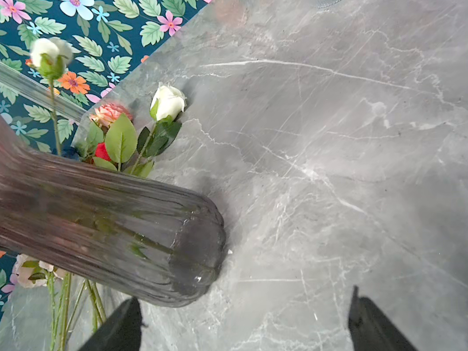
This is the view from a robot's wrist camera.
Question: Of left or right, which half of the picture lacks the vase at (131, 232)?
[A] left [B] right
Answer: [B]

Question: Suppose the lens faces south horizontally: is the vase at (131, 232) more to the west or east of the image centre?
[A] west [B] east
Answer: [B]

